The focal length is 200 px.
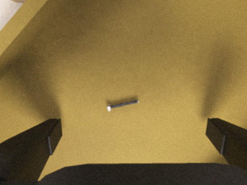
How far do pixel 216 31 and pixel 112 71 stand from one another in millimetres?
79

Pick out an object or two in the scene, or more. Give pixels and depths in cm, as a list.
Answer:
- tray (128, 57): 14.3 cm
- bolt (121, 104): 14.6 cm

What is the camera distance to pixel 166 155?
0.161 metres

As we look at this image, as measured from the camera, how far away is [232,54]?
14.8 cm

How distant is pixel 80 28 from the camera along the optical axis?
137mm

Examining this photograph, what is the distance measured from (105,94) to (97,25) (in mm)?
48

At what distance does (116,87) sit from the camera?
0.147 meters

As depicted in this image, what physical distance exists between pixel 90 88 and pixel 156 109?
5.1 cm

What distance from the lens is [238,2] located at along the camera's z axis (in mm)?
141

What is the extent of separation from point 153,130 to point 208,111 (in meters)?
0.044

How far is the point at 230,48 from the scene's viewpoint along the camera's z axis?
0.482ft

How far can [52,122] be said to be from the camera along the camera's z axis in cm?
13.5

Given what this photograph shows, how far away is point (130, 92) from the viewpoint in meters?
0.148

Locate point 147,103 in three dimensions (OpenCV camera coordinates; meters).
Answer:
(0.017, 0.008, 0.151)

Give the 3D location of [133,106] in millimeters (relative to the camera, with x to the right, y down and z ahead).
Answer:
(7, 10, 151)
